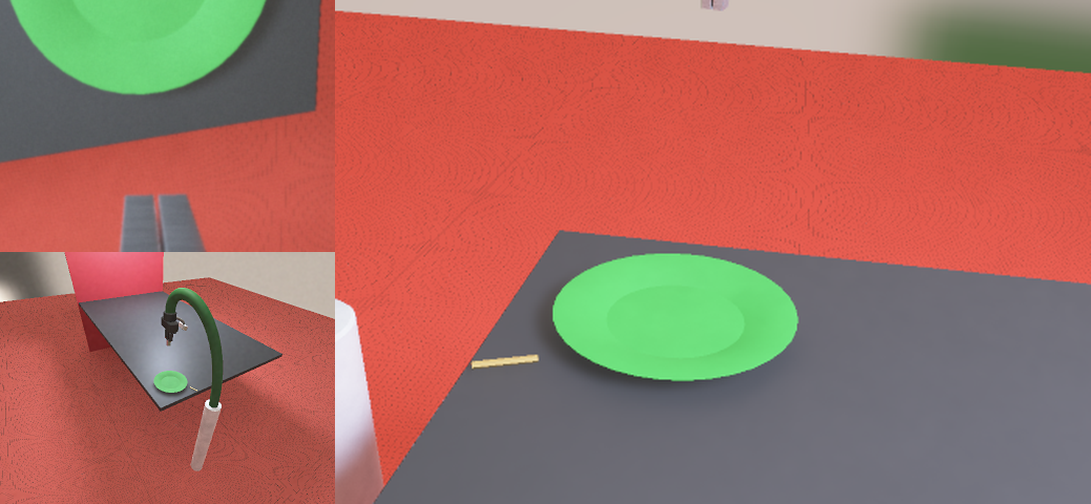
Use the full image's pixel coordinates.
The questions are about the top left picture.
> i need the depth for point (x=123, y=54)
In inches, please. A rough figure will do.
14 inches
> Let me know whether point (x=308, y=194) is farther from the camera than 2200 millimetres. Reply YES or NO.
NO
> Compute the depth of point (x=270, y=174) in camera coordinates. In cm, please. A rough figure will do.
133 centimetres
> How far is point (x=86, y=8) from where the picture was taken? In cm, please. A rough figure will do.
33 centimetres
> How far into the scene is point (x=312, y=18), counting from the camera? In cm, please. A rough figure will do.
37 centimetres
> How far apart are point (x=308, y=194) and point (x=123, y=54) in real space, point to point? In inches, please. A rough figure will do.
46 inches
